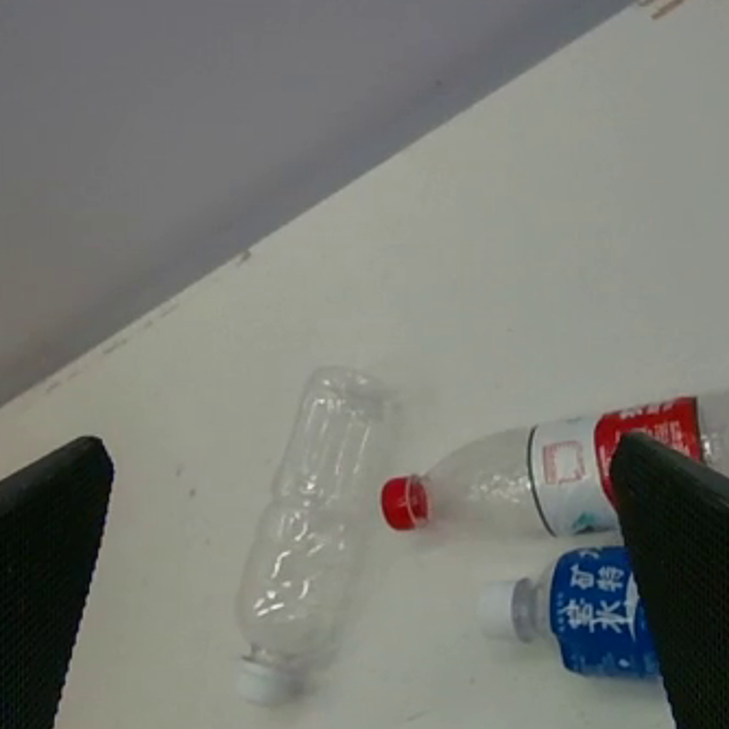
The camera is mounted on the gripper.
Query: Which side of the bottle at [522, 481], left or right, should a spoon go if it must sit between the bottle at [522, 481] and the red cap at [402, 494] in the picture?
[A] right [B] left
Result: [B] left
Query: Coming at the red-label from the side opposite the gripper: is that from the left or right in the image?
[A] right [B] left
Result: [A] right
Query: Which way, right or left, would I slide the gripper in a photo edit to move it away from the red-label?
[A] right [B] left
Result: [B] left
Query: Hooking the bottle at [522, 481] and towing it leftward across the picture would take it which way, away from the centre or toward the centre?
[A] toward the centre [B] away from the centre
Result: [A] toward the centre
